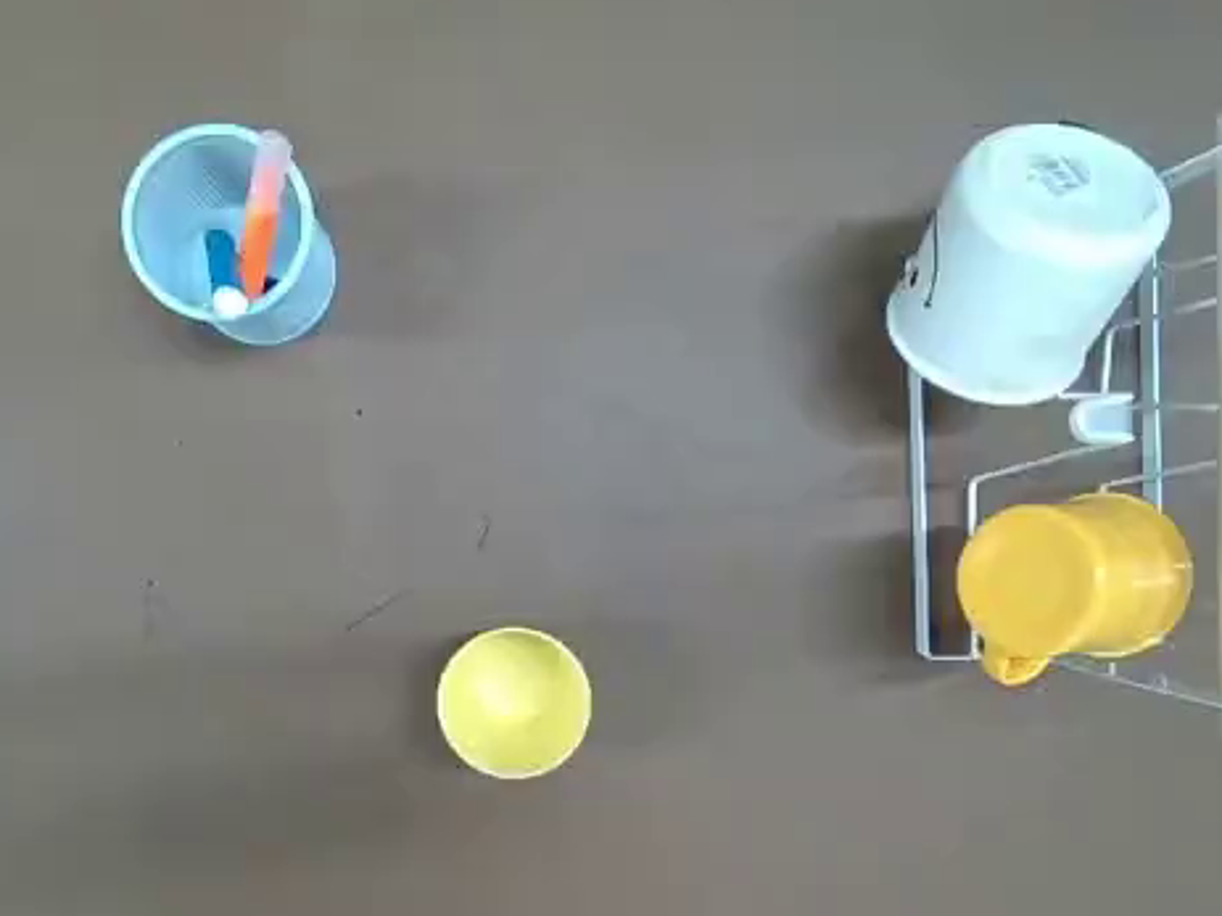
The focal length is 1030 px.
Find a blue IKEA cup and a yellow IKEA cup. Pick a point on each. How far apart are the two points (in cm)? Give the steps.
Blue IKEA cup: pixel (186, 191), depth ≈ 50.3 cm
Yellow IKEA cup: pixel (1088, 574), depth ≈ 41.6 cm
Gap in the image plane ≈ 44.0 cm
Depth gap = 50.3 - 41.6 = 8.7 cm
Straight-line distance = √(gap in the image plane² + depth gap²) = √(44.0² + 8.7²) = 44.9 cm
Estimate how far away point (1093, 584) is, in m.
0.415
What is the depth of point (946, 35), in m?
0.547
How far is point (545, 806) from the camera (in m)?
0.595
